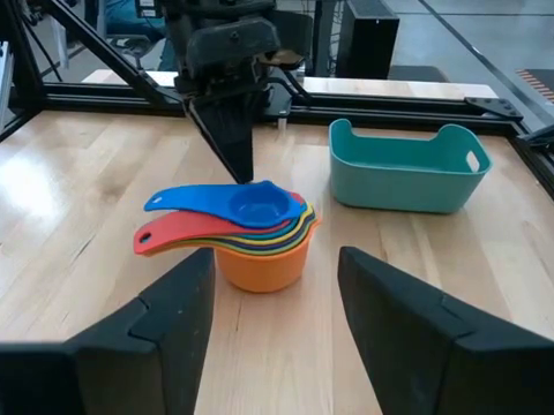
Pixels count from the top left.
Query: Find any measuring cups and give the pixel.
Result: <262, 247>
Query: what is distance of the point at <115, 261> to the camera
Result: 34.1 cm
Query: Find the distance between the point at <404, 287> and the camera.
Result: 8.2 cm
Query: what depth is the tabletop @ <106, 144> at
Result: 50.1 cm
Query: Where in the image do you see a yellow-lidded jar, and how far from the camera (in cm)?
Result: This photo doesn't show any yellow-lidded jar.
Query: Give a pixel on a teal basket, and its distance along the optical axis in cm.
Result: <406, 173>, 36.9 cm
